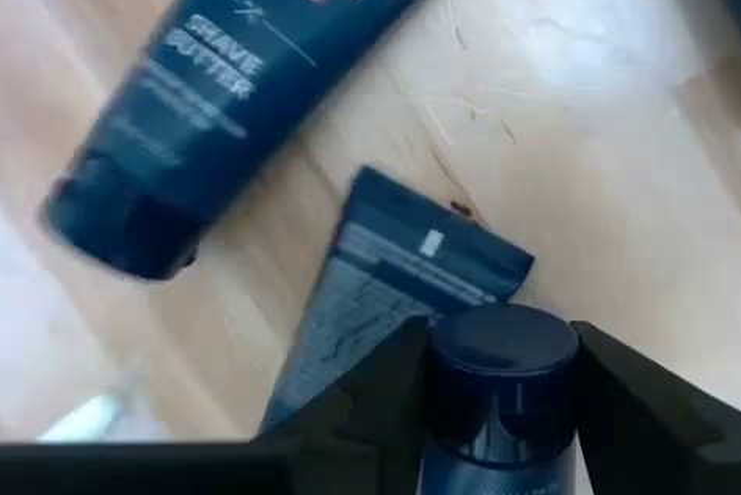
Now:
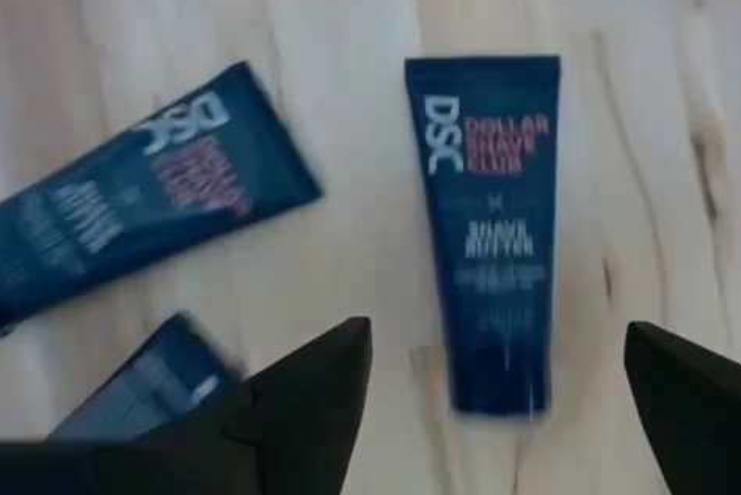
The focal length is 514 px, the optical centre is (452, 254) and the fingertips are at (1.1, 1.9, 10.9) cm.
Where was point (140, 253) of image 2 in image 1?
[294, 87]
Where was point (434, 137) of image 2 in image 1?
out of view
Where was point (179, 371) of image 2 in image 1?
[392, 234]
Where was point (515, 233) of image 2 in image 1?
out of view
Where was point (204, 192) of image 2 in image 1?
out of view
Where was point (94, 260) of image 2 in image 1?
[248, 112]
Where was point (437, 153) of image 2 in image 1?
out of view
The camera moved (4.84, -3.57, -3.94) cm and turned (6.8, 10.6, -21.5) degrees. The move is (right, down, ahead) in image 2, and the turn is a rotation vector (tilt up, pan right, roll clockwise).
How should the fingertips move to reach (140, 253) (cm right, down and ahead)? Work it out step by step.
Match in image 1: (294, 87)
Lens distortion: small
With the camera's turn undone = (294, 87) rotated by (-6.8, -10.6, 21.5) degrees = (259, 78)
Parallax in y = 78 - 253 = -175 px
Pixels from centre = 78 - 254 = -176 px
Depth = (focal length * move down - pixels from centre * move ahead) / parallax = (514 * (-3.57) - (-176) * (-3.94)) / (-175) = (-1834.98 - 693.44) / (-175) = -2528.42 / (-175) = 14.4 cm
Right of the camera = (x - centre x) * depth / focal length = (140 - 452) * 14.4 / 514 = -8.7 cm
Down from the camera = (y - centre y) * depth / focal length = (253 - 254) * 14.4 / 514 = 0.0 cm
From the fingertips = (right, down, depth) - fingertips = (-8.7, 0.0, 14.4) - (1.1, 1.9, 10.9) = (-9.8, -1.9, 3.5) cm
Between the fingers? no
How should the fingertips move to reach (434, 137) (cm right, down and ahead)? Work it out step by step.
Match in image 1: out of view, so can't triangulate
Depth: about 14.8 cm
Right of the camera = (x - centre x) * depth / focal length = (434 - 452) * 14.8 / 514 = -0.5 cm
Down from the camera = (y - centre y) * depth / focal length = (137 - 254) * 14.8 / 514 = -3.4 cm
From the fingertips = (right, down, depth) - fingertips = (-0.5, -3.4, 14.8) - (1.1, 1.9, 10.9) = (-1.6, -5.3, 3.9) cm
Between the fingers? no
